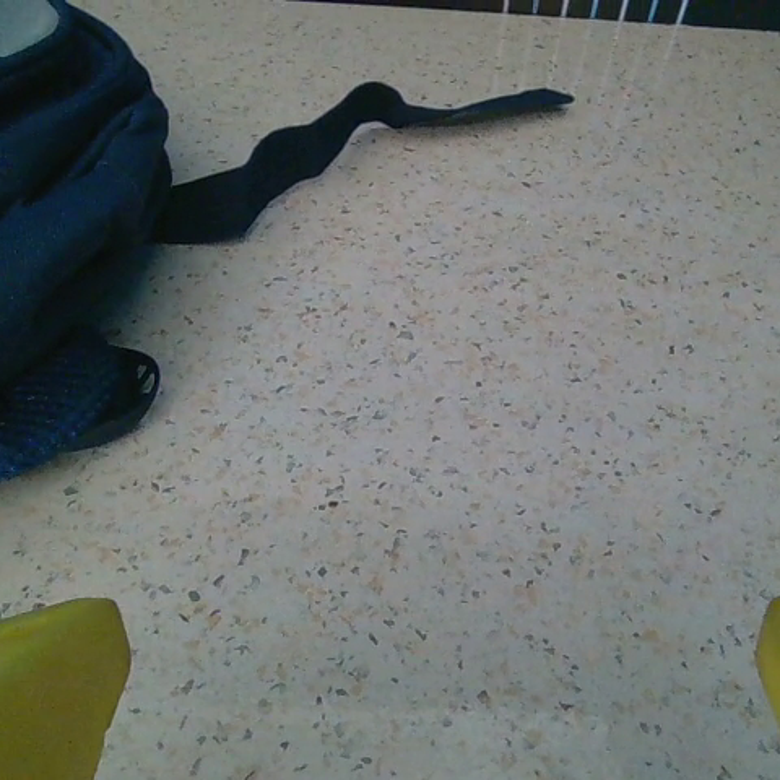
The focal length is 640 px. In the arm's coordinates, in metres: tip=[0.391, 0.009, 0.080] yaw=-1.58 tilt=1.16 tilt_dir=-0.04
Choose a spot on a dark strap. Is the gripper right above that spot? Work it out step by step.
Dark strap: at (213, 210)
Spot straight below the gripper: (419, 738)
Error right in the picture ≈ -0.084 m
Error up in the picture ≈ 0.186 m
Picture right, in the arm's axes = (cos(yaw), sin(yaw)) = (cos(-1.58), sin(-1.58)) = (-0.009, -1.000)
Picture up, in the arm's axes = (-sin(yaw), cos(yaw)) = (1.000, -0.009)
Move = error right · picture right + error up · picture up = -0.084 · (-0.009, -1.000) + 0.186 · (1.000, -0.009) = (0.187, 0.082) m
New position = tip + move = (0.391, 0.009) + (0.187, 0.082) = (0.578, 0.091) m
Length of the move = √(0.187² + 0.082²) = 0.204 m
Lined up (within 0.02 m)? 0.204 ≥ 0.02, so no
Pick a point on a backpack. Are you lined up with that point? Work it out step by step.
Backpack: at (44, 190)
Spot straight below the gripper: (419, 738)
Error right in the picture ≈ -0.110 m
Error up in the picture ≈ 0.128 m
Picture right, in the arm's axes = (cos(yaw), sin(yaw)) = (cos(-1.58), sin(-1.58)) = (-0.009, -1.000)
Picture up, in the arm's axes = (-sin(yaw), cos(yaw)) = (1.000, -0.009)
Move = error right · picture right + error up · picture up = -0.110 · (-0.009, -1.000) + 0.128 · (1.000, -0.009) = (0.129, 0.109) m
New position = tip + move = (0.391, 0.009) + (0.129, 0.109) = (0.520, 0.118) m
Length of the move = √(0.129² + 0.109²) = 0.169 m
Lined up (within 0.02 m)? 0.169 ≥ 0.02, so no
